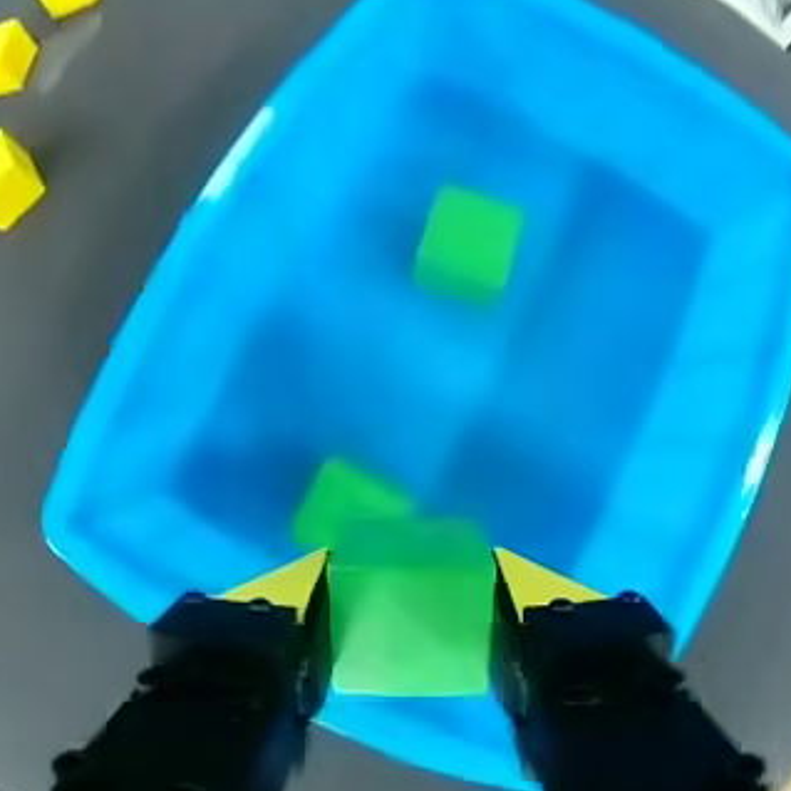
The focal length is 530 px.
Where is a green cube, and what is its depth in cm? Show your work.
Position in the image: (472, 229)
Endpoints: (426, 232), (513, 261)
Apparent span = sqrt((513 - 426)**2 + (261 - 232)**2) = 92 px
True span ~ 2.9 cm
Distance from the camera = focal length * true span / apparent span = 530 * 2.9 / 92 = 16.7 cm
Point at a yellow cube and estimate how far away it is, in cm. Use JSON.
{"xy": [13, 174], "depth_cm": 16.3}
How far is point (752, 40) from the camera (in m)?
0.23
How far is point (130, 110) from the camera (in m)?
0.20
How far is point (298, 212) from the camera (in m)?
0.17
